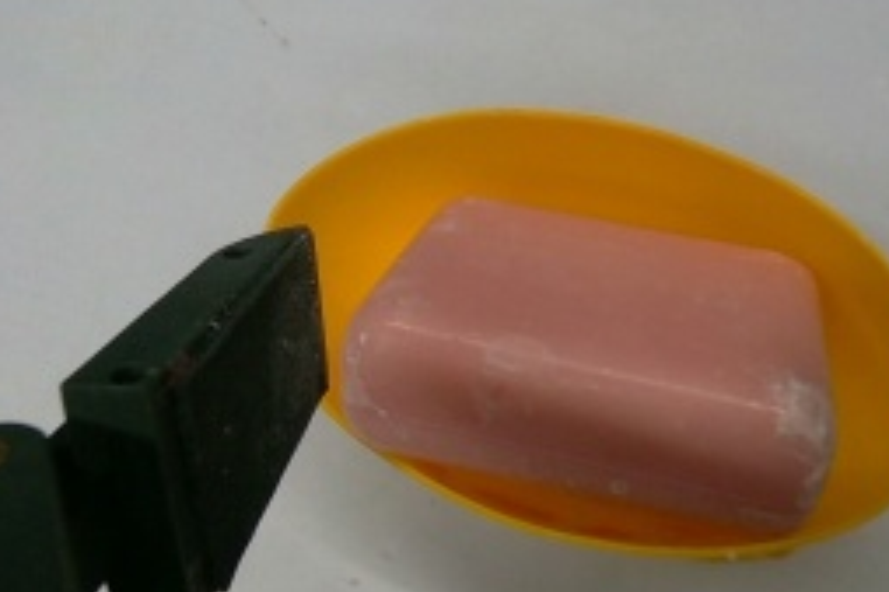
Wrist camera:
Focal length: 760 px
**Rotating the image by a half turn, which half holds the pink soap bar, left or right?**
Left.

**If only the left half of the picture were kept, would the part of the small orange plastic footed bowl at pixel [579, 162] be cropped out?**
Yes.

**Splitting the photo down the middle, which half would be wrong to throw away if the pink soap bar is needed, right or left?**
Right.

